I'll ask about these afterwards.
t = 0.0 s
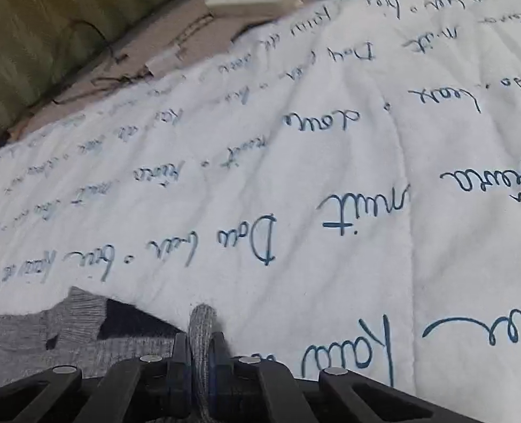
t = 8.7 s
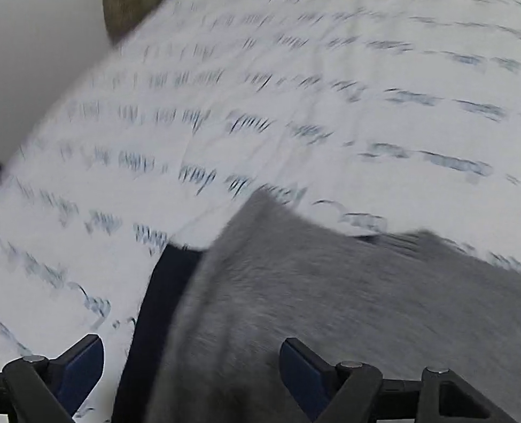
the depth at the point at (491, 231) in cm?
20.5 centimetres
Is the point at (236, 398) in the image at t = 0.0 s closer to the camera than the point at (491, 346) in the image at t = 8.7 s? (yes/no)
Yes
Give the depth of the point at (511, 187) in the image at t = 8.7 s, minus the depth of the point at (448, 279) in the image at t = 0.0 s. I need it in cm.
8.9 centimetres
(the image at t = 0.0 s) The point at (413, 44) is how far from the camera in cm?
22.9 centimetres
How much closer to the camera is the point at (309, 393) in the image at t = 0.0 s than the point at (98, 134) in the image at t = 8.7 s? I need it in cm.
31.5 centimetres
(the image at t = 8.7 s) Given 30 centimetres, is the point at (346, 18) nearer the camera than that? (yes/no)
No
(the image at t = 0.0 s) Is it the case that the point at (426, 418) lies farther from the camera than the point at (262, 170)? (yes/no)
No
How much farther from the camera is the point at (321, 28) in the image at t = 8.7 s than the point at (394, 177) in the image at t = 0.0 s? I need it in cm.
22.1 centimetres
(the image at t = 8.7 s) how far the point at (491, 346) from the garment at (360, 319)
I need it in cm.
6.7 centimetres
